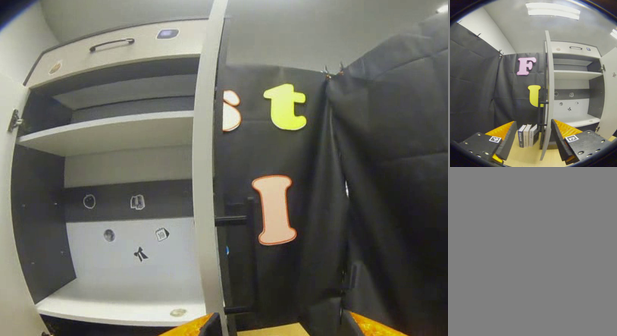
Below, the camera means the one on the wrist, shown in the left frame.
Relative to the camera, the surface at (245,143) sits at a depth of 101.7 cm.
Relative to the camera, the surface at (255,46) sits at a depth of 123.0 cm.
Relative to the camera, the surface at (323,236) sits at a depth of 94.2 cm.
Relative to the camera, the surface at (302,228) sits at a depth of 97.5 cm.
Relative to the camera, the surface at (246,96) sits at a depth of 109.1 cm.
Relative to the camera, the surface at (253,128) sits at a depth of 104.5 cm.
